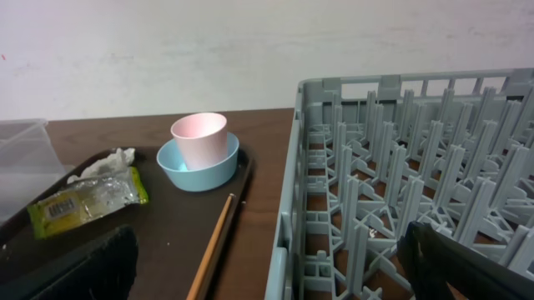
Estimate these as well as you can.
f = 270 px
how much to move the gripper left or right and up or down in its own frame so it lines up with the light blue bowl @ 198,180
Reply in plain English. To center the light blue bowl @ 198,180 on the tool axis, the gripper moves 8.9 centimeters to the left and 11.7 centimeters down.
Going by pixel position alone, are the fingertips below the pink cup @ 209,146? Yes.
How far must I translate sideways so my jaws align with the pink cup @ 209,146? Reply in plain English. The lateral move that lines the hand up with the pink cup @ 209,146 is 7.3 centimeters to the left.
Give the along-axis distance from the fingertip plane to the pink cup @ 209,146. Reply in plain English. The forward offset of the pink cup @ 209,146 from the gripper's fingertips along the gripper's pointing direction is 24.8 centimeters.
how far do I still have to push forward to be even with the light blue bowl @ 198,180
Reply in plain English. The along-axis distance from the fingertips to the light blue bowl @ 198,180 works out to 23.8 centimeters.
